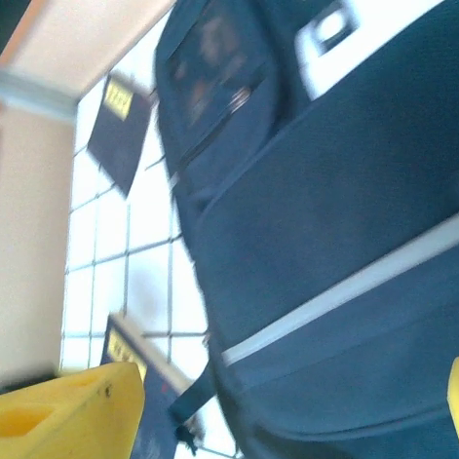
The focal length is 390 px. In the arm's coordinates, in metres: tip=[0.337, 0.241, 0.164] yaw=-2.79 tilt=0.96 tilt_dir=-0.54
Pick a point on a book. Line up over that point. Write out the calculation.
Book: at (155, 445)
Going straight down, the gripper lands at: (432, 356)
Gap right in the image ≈ -0.314 m
Gap up in the image ≈ -0.101 m
Image right, in the arm's axes = (cos(yaw), sin(yaw)) = (cos(-2.79), sin(-2.79)) = (-0.939, -0.344)
Image up, in the arm's axes = (-sin(yaw), cos(yaw)) = (0.344, -0.939)
Move = gap right × image right + gap up × image up = -0.314 × (-0.939, -0.344) + (-0.101) × (0.344, -0.939) = (0.260, 0.203) m
Target = tip + move = (0.337, 0.241) + (0.260, 0.203) = (0.597, 0.444) m
Length of the move = √(0.260² + 0.203²) = 0.330 m
Lined up to begin with (within 0.02 m)? 0.330 ≥ 0.02, so no
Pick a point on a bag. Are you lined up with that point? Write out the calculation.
Bag: at (343, 309)
Going straight down, the gripper lands at: (432, 356)
Gap right in the image ≈ -0.041 m
Gap up in the image ≈ 0.020 m
Image right, in the arm's axes = (cos(yaw), sin(yaw)) = (cos(-2.79), sin(-2.79)) = (-0.939, -0.344)
Image up, in the arm's axes = (-sin(yaw), cos(yaw)) = (0.344, -0.939)
Move = gap right × image right + gap up × image up = -0.041 × (-0.939, -0.344) + 0.020 × (0.344, -0.939) = (0.045, -0.005) m
Target = tip + move = (0.337, 0.241) + (0.045, -0.005) = (0.382, 0.236) m
Length of the move = √(0.045² + (-0.005)²) = 0.045 m
Lined up (within 0.02 m)? 0.045 ≥ 0.02, so no
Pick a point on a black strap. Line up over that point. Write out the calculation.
Black strap: at (201, 392)
Going straight down, the gripper lands at: (432, 356)
Gap right in the image ≈ -0.239 m
Gap up in the image ≈ -0.043 m
Image right, in the arm's axes = (cos(yaw), sin(yaw)) = (cos(-2.79), sin(-2.79)) = (-0.939, -0.344)
Image up, in the arm's axes = (-sin(yaw), cos(yaw)) = (0.344, -0.939)
Move = gap right × image right + gap up × image up = -0.239 × (-0.939, -0.344) + (-0.043) × (0.344, -0.939) = (0.210, 0.123) m
Target = tip + move = (0.337, 0.241) + (0.210, 0.123) = (0.547, 0.364) m
Length of the move = √(0.210² + 0.123²) = 0.243 m
Lined up to begin with (within 0.02 m)? 0.243 ≥ 0.02, so no
